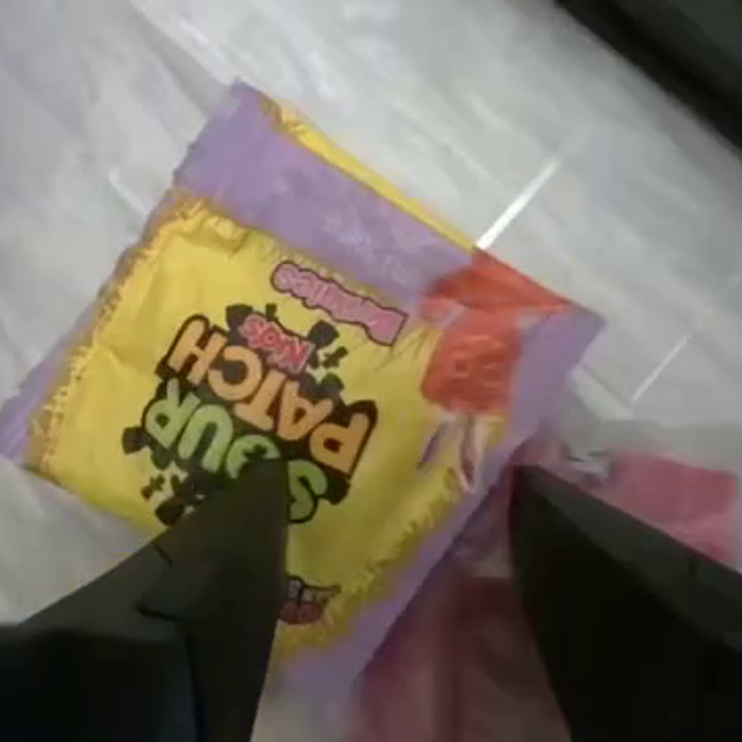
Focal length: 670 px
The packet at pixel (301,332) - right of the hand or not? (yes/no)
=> no
